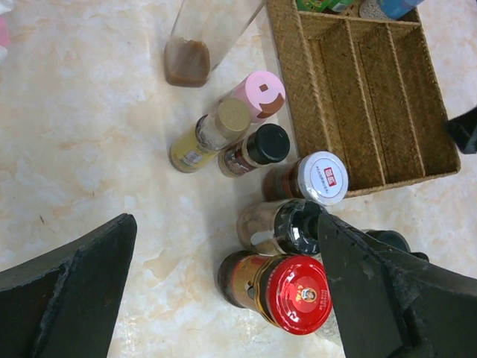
By how much, and which way, is the black-capped jar near <262, 149> off to the side of the gripper? I need it in m. Digits only. Positive means right.
+0.04
From fingertips to the white-capped jar near <313, 179>, what's the distance? I need it in m. Digits only.
0.22
What's the approach distance from the fingertips to the black-capped jar near <262, 149>? I need it in m. Digits only.
0.15
